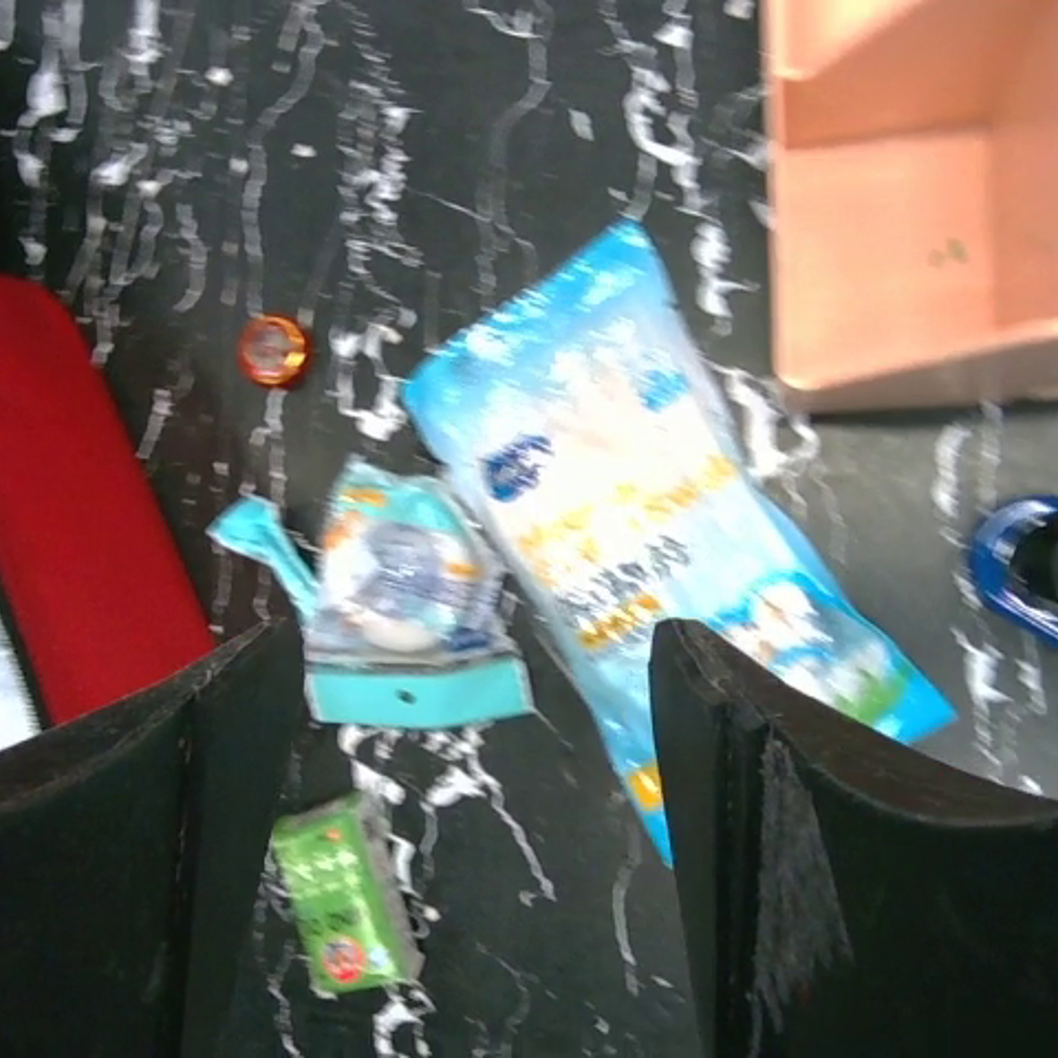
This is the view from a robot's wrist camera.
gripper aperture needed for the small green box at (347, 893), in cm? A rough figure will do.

Roughly 3 cm.

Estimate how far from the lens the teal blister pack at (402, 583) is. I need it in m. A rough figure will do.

Close to 0.28 m.

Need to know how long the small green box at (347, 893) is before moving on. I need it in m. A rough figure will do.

My estimate is 0.06 m.

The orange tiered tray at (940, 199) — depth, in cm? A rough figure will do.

Approximately 25 cm.

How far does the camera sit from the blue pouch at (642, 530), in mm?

Around 261 mm.

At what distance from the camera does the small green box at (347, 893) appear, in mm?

Roughly 279 mm from the viewpoint.

